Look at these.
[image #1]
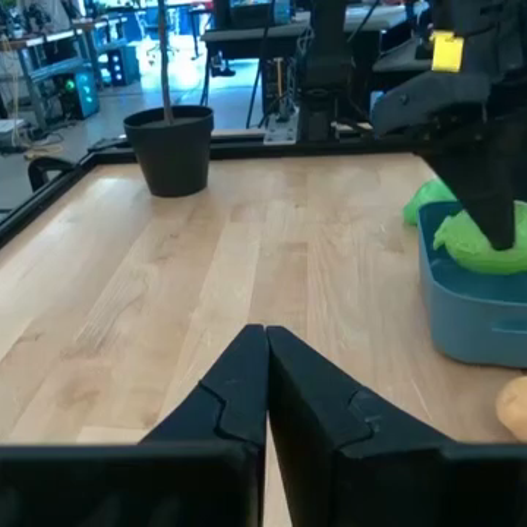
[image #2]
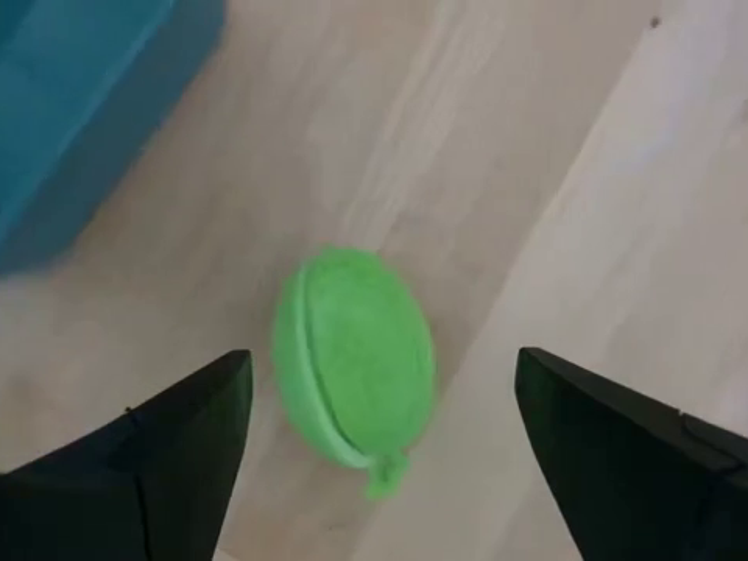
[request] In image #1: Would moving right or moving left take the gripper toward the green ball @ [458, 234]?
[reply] Right
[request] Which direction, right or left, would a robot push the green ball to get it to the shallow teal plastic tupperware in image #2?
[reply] Left
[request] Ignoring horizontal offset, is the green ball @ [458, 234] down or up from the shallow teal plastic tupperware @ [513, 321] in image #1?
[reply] Up
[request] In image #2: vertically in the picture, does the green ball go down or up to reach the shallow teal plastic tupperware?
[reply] Up
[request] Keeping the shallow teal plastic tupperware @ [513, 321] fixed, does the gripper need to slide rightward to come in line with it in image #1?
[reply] Yep
